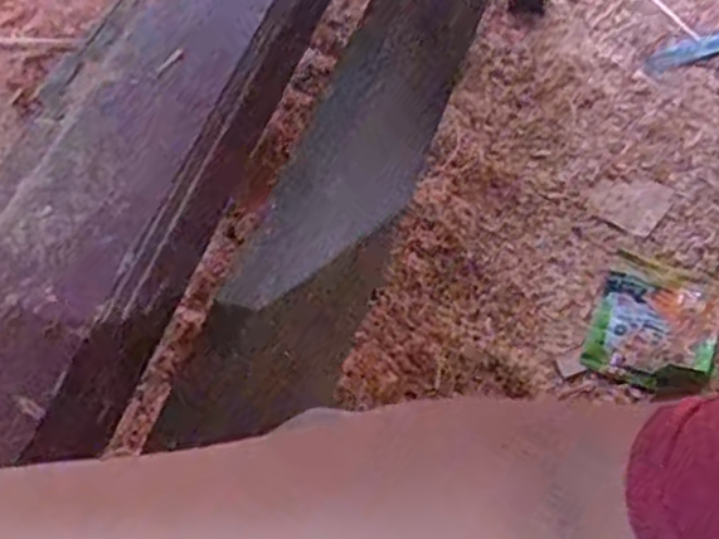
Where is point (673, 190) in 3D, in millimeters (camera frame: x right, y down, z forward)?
(436, -109, 1140)

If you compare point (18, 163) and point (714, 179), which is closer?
point (18, 163)

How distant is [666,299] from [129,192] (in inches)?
29.91

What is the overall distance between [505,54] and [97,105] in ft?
2.935

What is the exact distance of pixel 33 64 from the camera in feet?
3.677

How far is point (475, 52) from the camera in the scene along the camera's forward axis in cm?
125.0

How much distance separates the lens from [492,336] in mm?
1008

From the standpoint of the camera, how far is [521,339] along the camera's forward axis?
1008 mm

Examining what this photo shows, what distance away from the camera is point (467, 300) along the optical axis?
3.392 ft

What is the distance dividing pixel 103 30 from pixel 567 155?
0.776 metres

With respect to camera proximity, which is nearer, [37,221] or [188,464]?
[188,464]

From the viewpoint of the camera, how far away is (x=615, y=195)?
3.747 feet

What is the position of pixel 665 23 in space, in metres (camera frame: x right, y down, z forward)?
(0.492, -0.396, 1.319)

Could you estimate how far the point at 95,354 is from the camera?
403mm

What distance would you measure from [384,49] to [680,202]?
1.490ft

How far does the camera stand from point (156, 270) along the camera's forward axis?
433mm

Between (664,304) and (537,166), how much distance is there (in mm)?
270

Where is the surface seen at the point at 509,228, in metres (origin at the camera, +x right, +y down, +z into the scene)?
(0.199, -0.054, 1.100)

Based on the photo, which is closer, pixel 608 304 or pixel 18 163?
pixel 18 163

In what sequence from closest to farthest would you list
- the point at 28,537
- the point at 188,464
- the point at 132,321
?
the point at 28,537 → the point at 188,464 → the point at 132,321

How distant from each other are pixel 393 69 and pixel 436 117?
0.290 feet

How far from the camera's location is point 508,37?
1.286 m

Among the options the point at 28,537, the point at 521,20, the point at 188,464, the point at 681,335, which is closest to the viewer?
the point at 28,537
